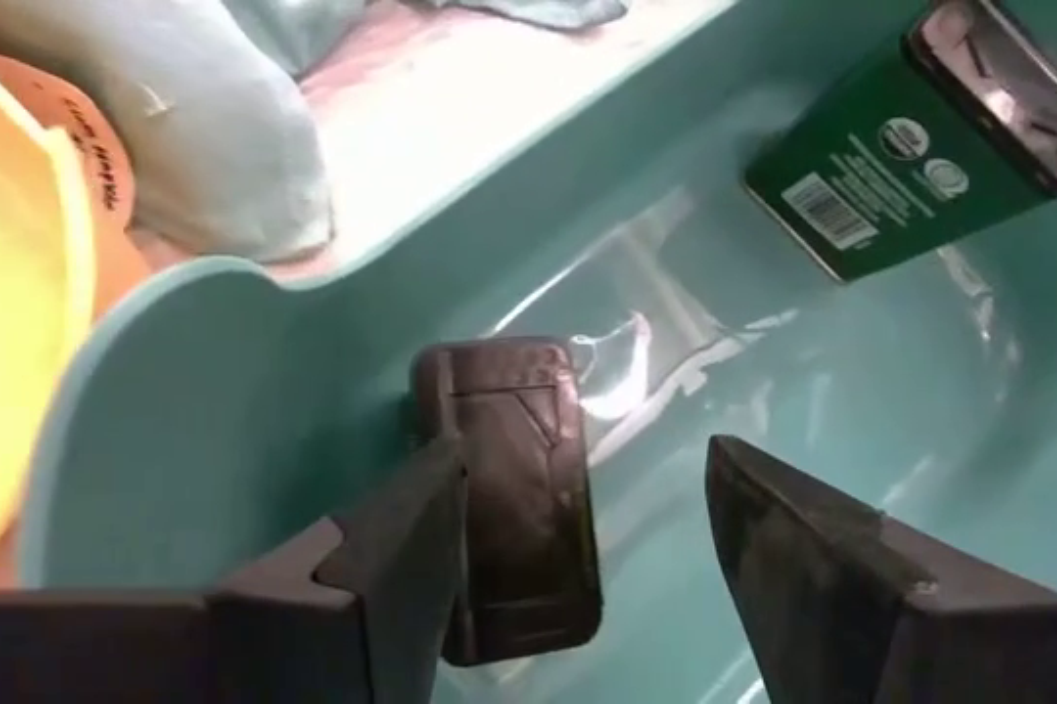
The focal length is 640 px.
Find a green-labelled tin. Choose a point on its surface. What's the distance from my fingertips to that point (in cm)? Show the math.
Where the fingertips would meet: at (593, 468), depth ≈ 11.0 cm
Green-labelled tin: at (954, 133), depth ≈ 16.1 cm
Forward = object depth - fingertip depth = 16.1 - 11.0 = 5.1 cm
Right of the fingertips ≈ 9.7 cm
Down from the fingertips ≈ -7.6 cm
Straight-line distance = √(forward² + right² + down²) = √(5.1² + 9.7² + (-7.6)²) = 13.3 cm
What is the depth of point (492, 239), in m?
0.169
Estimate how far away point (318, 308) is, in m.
0.120
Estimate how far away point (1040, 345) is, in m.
0.221
